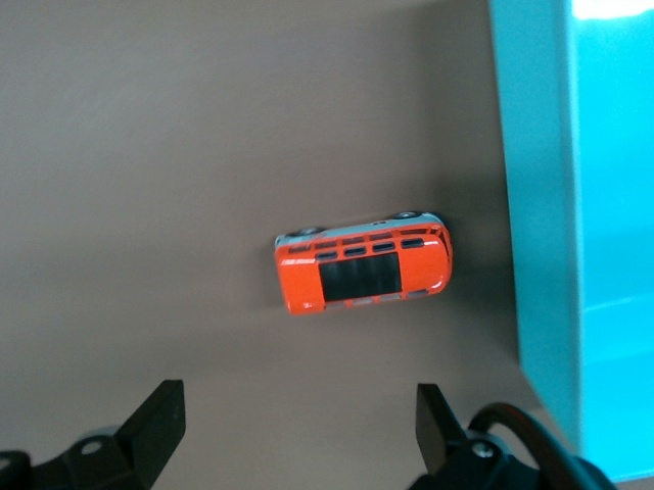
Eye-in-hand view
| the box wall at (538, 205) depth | 237 mm |
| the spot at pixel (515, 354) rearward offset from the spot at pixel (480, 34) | 67 mm |
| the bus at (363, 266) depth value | 249 mm |
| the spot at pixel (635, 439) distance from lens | 259 mm |
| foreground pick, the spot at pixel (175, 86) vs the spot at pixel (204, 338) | The spot at pixel (175, 86) |
